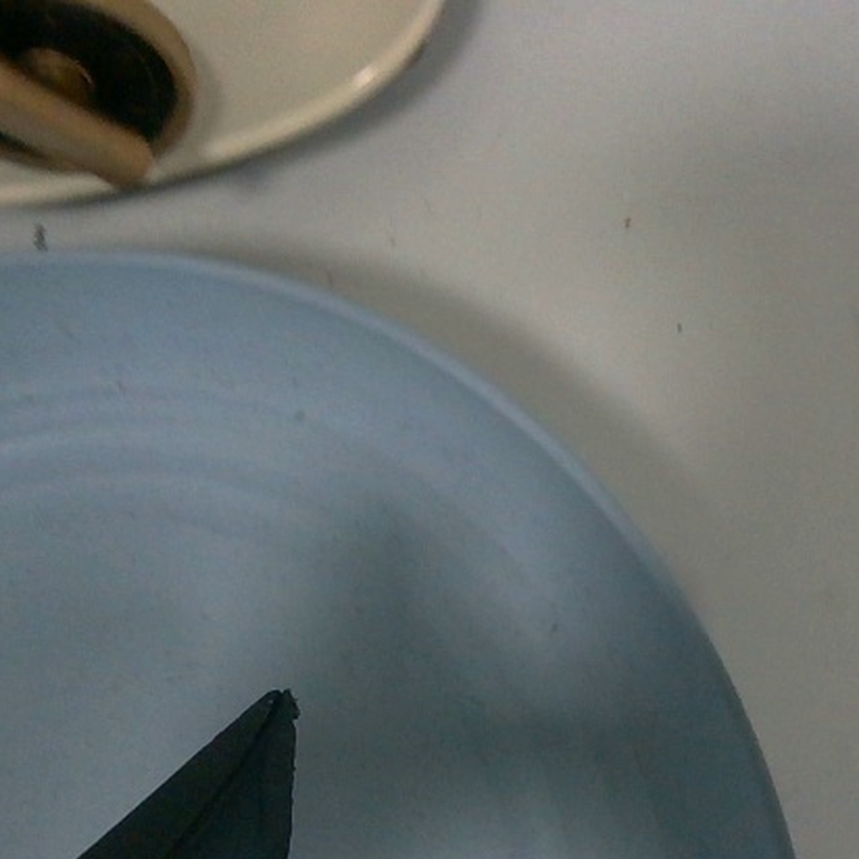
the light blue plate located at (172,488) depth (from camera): 14.3 cm
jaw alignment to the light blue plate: left: 7.0 cm, up: 0.1 cm
